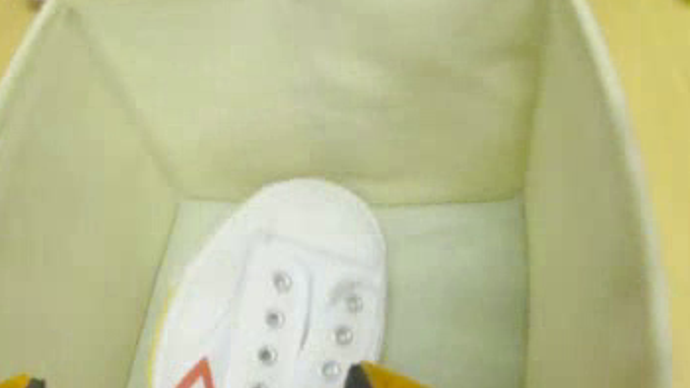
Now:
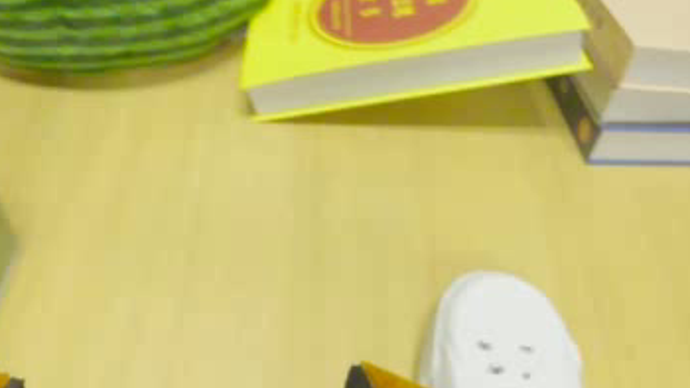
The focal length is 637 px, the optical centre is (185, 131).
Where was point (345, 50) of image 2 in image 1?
out of view
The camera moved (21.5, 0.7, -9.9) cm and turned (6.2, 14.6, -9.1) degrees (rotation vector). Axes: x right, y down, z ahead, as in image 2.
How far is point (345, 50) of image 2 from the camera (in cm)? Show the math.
In image 1: out of view, so can't triangulate
Depth ≈ 47.5 cm
